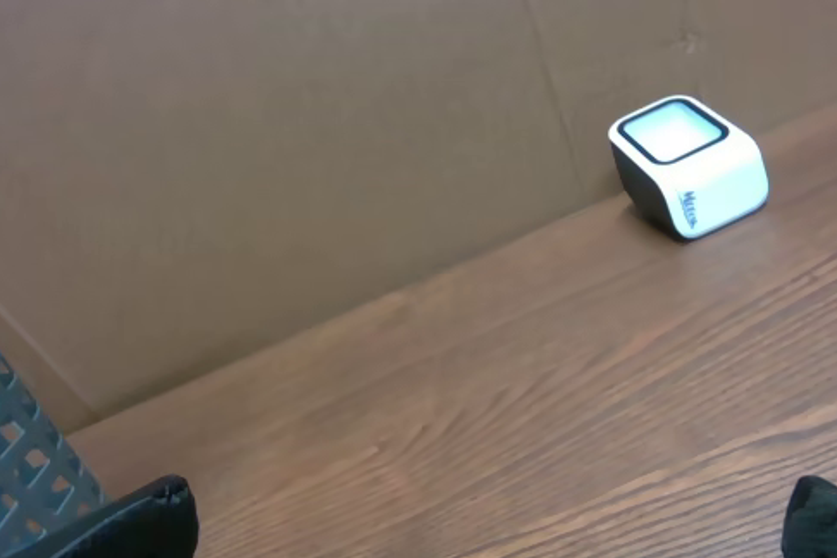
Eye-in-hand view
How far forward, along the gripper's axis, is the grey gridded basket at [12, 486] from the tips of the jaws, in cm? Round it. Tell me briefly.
16 centimeters ahead.
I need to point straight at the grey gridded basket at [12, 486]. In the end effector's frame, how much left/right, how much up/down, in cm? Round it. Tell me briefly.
Go 25 centimeters to the left and 15 centimeters down.
